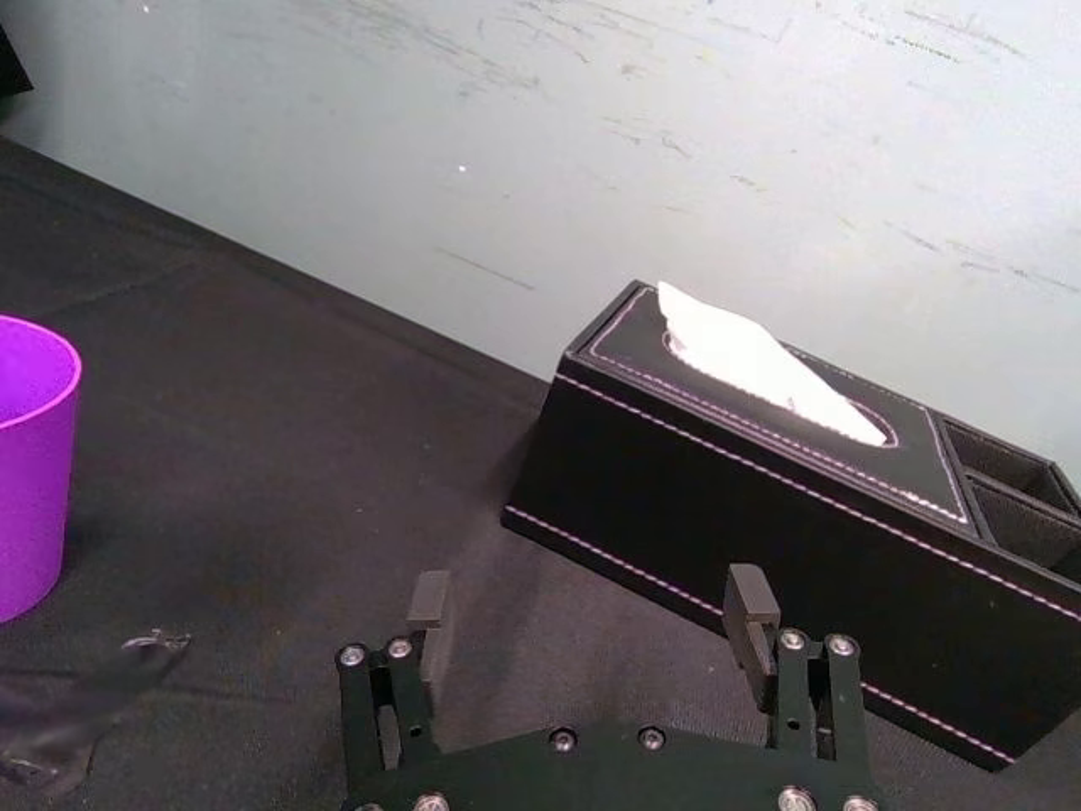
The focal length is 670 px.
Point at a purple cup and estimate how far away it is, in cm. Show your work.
Location: (39, 362)
Edge pixels: (40, 326), (40, 600)
Apparent size = 600 − 326 = 274 px
Actual size ≈ 8.7 cm
Distance from the camera = focal length × actual size / apparent size = 670 × 8.7 / 274 = 21.3 cm
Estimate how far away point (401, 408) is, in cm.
36.6
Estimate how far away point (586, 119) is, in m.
0.608
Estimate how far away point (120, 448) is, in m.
0.279
